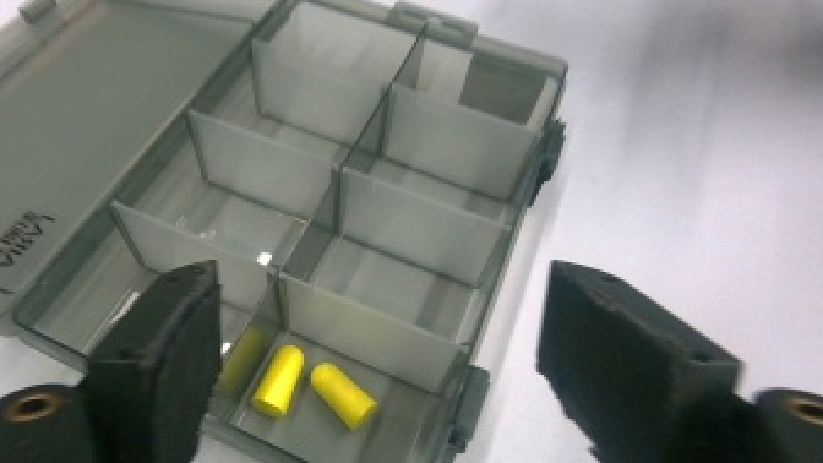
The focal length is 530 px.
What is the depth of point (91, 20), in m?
0.29
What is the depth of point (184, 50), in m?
0.28
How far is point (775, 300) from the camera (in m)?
0.22
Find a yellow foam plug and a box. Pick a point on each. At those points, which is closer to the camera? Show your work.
Yellow foam plug: pixel (344, 395), depth ~ 17.9 cm
Box: pixel (302, 135), depth ~ 25.6 cm
Compare the depths: 17.9 < 25.6
Answer: yellow foam plug
